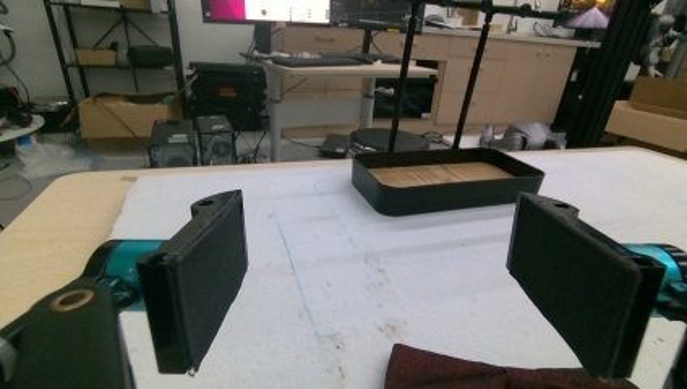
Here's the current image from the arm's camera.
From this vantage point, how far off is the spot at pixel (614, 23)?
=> Approximately 1.21 meters.
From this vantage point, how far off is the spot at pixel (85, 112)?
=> Approximately 2.07 meters.
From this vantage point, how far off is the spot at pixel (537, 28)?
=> Approximately 3.04 meters.
